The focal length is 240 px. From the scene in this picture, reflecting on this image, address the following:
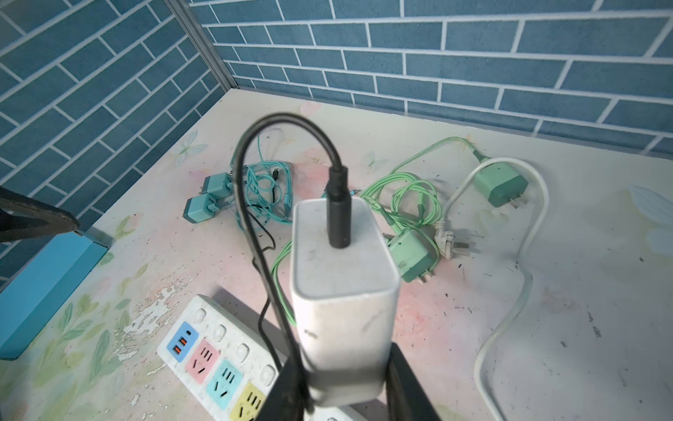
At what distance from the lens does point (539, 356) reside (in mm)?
228

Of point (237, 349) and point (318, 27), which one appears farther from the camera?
point (318, 27)

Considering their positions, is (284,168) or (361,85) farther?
(361,85)

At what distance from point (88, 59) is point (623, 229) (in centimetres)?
91.9

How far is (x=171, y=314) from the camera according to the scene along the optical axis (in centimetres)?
35.7

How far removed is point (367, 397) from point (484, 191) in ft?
1.009

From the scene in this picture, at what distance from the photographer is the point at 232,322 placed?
0.293m

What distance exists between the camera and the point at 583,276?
0.823ft

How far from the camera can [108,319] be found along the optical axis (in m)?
0.384

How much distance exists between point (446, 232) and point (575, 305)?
138mm

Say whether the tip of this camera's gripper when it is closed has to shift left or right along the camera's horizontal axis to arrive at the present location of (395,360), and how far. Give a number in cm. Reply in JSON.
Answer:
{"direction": "right", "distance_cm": 2.0}

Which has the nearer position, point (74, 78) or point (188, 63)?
point (74, 78)

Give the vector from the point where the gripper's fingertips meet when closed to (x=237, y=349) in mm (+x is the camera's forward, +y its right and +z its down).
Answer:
(178, -120, 88)

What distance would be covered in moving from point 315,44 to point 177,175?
40.0 centimetres

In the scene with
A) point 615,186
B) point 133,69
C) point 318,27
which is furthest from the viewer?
point 133,69

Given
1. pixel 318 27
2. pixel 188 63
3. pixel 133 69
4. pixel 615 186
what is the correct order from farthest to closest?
pixel 188 63 → pixel 133 69 → pixel 318 27 → pixel 615 186

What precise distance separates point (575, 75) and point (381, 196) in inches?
10.93

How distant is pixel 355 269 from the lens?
2.68 inches

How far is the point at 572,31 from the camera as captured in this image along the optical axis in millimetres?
270

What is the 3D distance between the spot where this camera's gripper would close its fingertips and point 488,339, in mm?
223

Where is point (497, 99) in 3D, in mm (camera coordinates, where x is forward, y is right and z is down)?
(368, 241, -176)

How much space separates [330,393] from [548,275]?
0.290 m

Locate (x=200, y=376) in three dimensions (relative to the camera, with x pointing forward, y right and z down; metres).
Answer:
(0.269, -0.162, 0.166)

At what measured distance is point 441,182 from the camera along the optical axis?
0.351m

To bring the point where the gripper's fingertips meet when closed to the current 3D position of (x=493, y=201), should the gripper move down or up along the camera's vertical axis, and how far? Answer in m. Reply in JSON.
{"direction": "up", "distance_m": 0.074}

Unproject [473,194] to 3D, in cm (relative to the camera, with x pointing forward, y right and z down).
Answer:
(32.9, 18.2, -3.4)

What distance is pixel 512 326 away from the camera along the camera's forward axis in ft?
0.805
